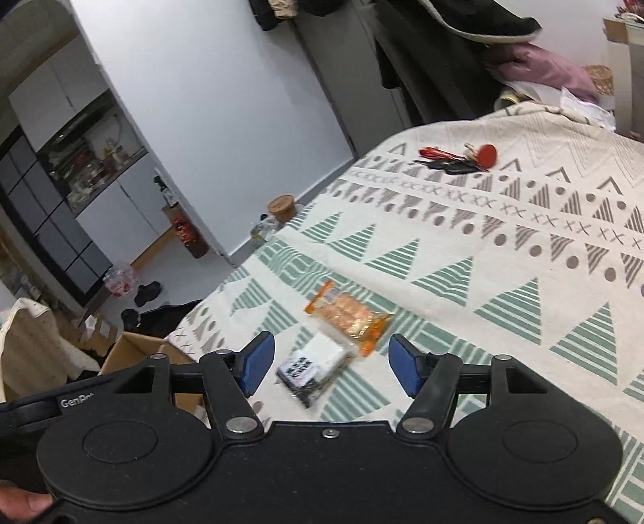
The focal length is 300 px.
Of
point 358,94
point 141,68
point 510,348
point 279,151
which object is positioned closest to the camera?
point 510,348

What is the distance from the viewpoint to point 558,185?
0.987 feet

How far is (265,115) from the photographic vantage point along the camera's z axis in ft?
4.23

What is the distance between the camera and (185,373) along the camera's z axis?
0.08 meters

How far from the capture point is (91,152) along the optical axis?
1930mm

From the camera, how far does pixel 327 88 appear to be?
1.40m

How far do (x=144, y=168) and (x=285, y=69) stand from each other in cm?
145.4

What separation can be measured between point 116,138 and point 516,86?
2.95 metres

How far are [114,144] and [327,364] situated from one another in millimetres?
2924

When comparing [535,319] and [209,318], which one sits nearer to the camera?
[535,319]

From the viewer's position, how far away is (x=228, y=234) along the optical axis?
4.544 ft

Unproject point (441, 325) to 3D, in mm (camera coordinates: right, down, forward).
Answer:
(103, 57, 261)

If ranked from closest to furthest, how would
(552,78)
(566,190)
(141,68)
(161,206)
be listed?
(566,190) → (552,78) → (141,68) → (161,206)

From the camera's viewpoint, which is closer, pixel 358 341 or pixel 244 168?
pixel 358 341

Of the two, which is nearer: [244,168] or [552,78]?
[552,78]

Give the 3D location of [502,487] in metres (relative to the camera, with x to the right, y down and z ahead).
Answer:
(0.029, 0.038, 0.034)

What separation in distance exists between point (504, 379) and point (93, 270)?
3.26 meters

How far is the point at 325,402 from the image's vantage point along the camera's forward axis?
260mm

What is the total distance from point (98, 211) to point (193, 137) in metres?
1.42

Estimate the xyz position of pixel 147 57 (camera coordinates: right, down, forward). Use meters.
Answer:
(-0.772, -0.868, 0.862)

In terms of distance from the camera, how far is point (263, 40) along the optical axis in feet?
3.68

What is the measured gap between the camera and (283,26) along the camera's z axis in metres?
1.14

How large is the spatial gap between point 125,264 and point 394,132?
2.07m
